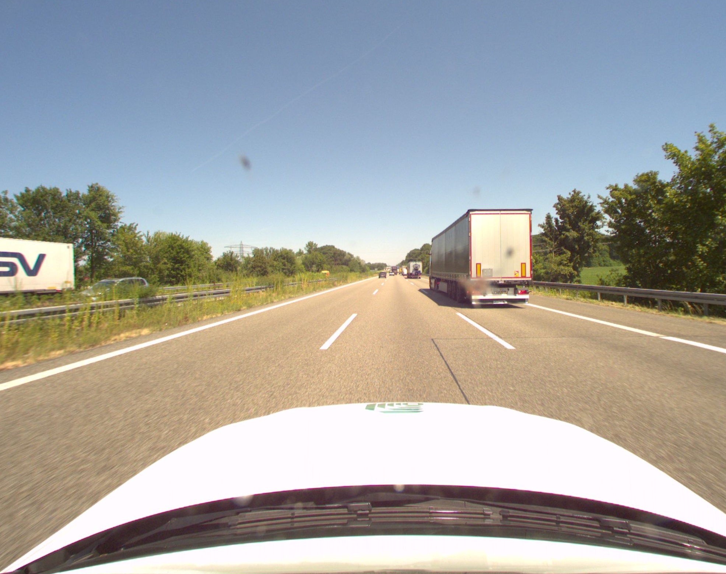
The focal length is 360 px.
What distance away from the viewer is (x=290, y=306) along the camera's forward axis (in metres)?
17.2

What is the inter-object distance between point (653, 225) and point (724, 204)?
3251 mm

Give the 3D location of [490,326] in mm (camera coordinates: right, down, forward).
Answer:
(3535, 1074, 9649)

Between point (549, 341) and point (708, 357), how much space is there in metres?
2.57

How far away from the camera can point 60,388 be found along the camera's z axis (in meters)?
5.30

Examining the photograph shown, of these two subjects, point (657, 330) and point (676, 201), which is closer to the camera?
point (657, 330)

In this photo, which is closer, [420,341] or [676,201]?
[420,341]

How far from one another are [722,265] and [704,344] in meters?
11.1

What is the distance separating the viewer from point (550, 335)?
8212 mm

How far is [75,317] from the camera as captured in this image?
939 centimetres

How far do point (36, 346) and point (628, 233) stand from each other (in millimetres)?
23966

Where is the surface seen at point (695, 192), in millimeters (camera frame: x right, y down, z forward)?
(14695, -4073, 14446)

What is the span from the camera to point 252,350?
741cm

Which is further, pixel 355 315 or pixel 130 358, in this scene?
pixel 355 315

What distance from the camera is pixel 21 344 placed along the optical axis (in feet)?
25.1

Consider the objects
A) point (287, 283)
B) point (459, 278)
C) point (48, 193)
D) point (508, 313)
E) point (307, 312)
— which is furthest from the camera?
point (48, 193)

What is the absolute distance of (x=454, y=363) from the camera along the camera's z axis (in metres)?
5.99

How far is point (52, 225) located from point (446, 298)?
3500 cm

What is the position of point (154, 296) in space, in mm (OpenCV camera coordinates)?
(-6819, 279, 12404)

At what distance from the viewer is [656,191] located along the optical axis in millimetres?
16847

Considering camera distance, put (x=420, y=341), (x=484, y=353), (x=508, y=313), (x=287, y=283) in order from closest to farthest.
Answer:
(x=484, y=353)
(x=420, y=341)
(x=508, y=313)
(x=287, y=283)

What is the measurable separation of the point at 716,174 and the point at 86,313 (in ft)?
75.8

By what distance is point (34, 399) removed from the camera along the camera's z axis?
4884mm
